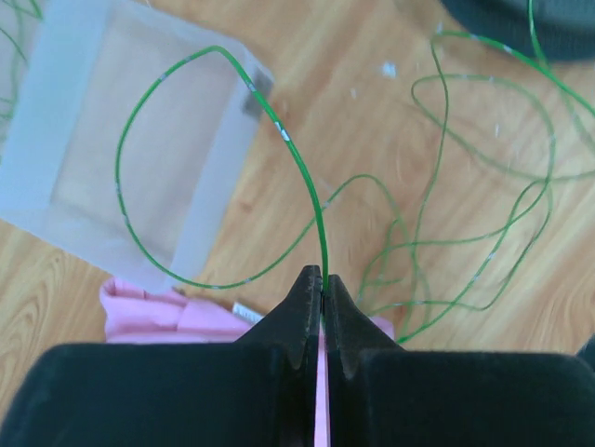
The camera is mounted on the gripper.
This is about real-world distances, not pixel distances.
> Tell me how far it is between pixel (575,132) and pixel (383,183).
132 millimeters
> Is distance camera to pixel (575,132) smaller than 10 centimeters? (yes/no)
No.
